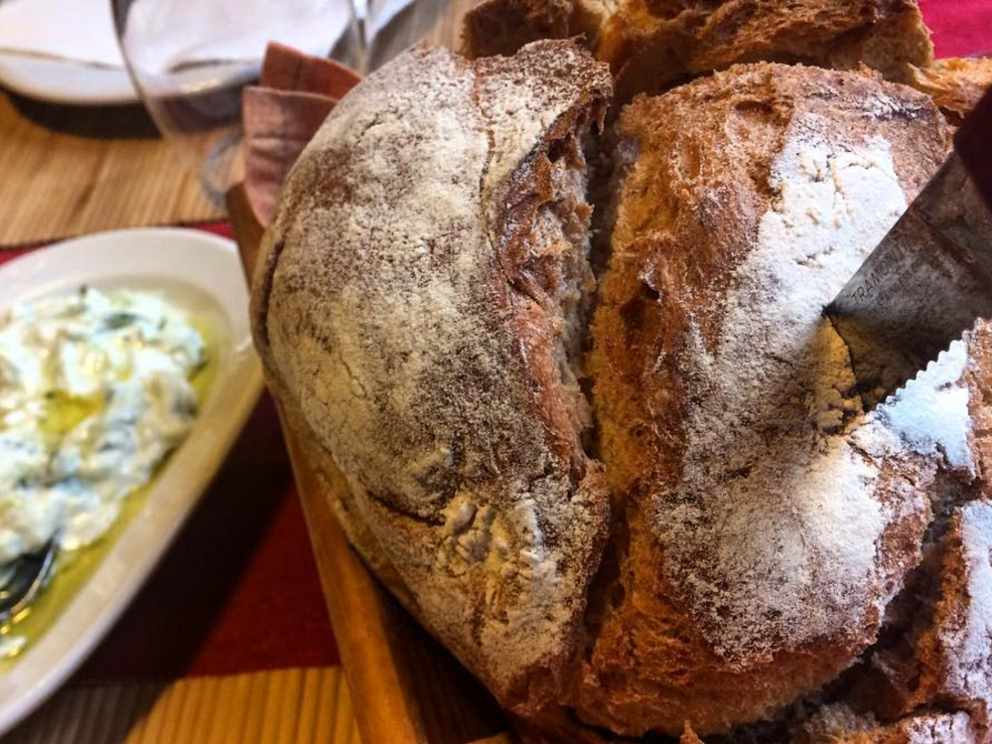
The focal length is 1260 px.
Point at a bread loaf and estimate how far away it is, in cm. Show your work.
Pixel: (449, 346)
Endpoints: (421, 52), (508, 703)
Size in the image = sqrt((508 - 421)^2 + (703 - 52)^2) = 657 px
True size: about 17.0 cm
Depth = focal length * true size / size in the image = 1260 * 17.0 / 657 = 32.6 cm
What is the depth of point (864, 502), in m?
0.288
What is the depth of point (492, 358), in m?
0.310
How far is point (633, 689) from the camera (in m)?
0.302
